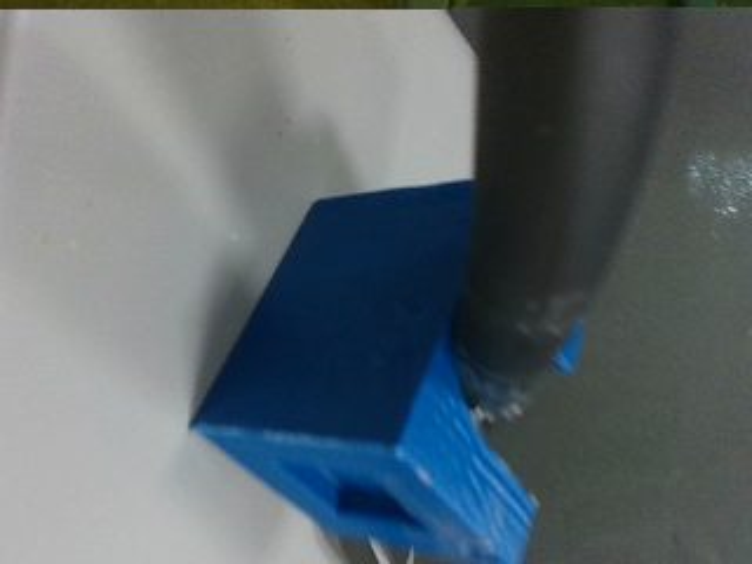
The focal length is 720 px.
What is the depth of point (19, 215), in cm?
7.9
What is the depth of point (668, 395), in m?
0.352
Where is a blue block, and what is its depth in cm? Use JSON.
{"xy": [334, 395], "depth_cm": 10.0}
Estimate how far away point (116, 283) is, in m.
0.093
